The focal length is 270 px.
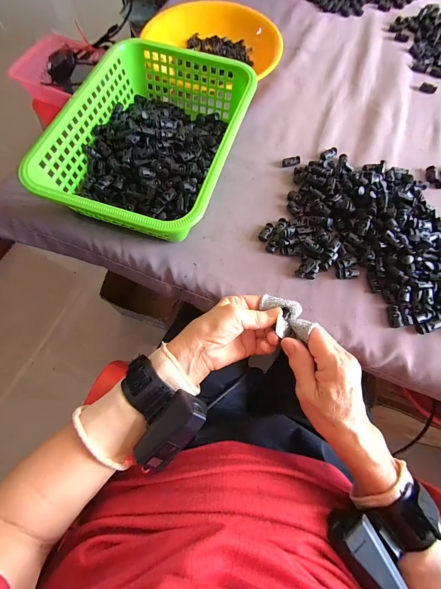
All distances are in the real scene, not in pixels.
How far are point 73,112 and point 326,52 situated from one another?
1.603 ft

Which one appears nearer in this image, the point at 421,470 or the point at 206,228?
the point at 206,228

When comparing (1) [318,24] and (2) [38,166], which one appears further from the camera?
(1) [318,24]

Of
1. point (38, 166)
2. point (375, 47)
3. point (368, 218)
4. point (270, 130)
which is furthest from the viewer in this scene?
point (375, 47)

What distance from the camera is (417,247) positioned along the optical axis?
0.34 m

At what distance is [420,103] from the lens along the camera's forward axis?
1.578 ft

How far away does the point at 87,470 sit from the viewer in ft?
0.78

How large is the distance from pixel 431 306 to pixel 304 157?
0.920 ft

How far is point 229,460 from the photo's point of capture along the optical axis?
0.26 metres

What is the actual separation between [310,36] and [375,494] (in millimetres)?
749

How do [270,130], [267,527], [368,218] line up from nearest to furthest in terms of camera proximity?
[267,527]
[368,218]
[270,130]

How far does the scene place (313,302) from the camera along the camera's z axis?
0.34 metres

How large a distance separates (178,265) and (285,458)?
25.6cm

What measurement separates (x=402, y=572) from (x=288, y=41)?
78.6cm

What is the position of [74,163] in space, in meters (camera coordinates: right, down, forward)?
(-0.198, -0.177, 0.365)

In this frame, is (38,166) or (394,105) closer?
(38,166)

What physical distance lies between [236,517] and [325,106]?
59.4cm

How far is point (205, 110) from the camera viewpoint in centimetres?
44.1

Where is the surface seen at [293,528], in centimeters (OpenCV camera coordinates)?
(6.1, 19.3, 22.3)

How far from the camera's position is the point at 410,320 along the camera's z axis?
332 millimetres

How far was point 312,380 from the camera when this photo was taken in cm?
25.8

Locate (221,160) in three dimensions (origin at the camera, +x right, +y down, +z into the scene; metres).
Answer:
(0.001, -0.158, 0.316)

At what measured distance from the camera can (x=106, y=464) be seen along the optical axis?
0.23 metres
